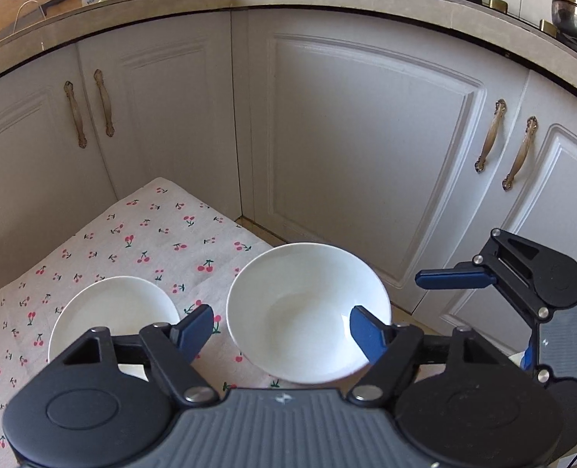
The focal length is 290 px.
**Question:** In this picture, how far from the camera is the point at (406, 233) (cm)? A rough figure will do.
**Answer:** Somewhere near 62 centimetres.

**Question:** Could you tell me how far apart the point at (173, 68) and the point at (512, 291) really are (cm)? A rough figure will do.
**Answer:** I'd say 67 centimetres.

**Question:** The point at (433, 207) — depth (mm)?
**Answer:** That's 534 millimetres.

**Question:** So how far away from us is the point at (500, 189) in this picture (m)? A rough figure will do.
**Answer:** Around 0.40 metres.

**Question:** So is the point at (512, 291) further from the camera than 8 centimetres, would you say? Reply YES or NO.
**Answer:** YES

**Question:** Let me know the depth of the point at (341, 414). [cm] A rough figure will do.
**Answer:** About 5 centimetres from the camera.

